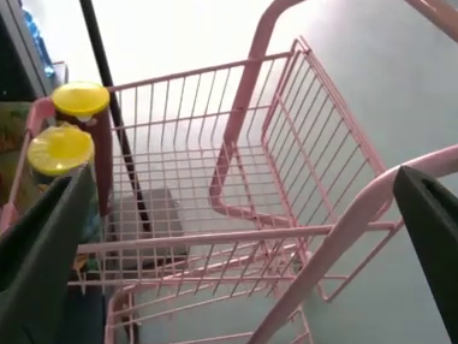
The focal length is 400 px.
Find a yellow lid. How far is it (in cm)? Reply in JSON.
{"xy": [81, 96], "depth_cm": 49.6}
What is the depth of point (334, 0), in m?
2.55
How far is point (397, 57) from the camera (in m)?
2.11
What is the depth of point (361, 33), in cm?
228.6
